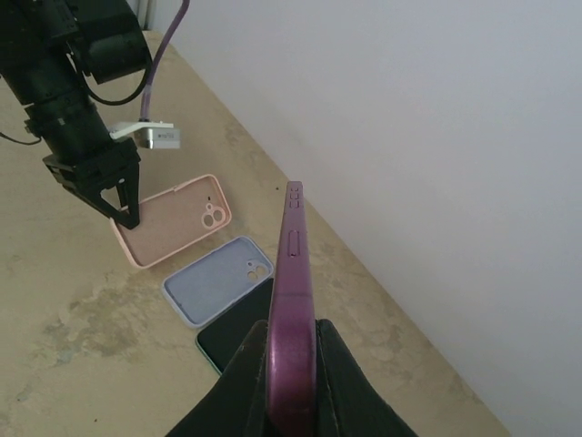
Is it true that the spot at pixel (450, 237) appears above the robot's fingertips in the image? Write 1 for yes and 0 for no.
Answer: 1
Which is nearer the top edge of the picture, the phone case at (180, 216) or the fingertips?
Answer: the phone case at (180, 216)
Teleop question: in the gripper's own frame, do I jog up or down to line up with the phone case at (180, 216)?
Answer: down
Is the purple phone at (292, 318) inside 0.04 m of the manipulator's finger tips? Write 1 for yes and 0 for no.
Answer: 1
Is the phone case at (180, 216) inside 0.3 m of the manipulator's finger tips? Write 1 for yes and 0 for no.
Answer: 0
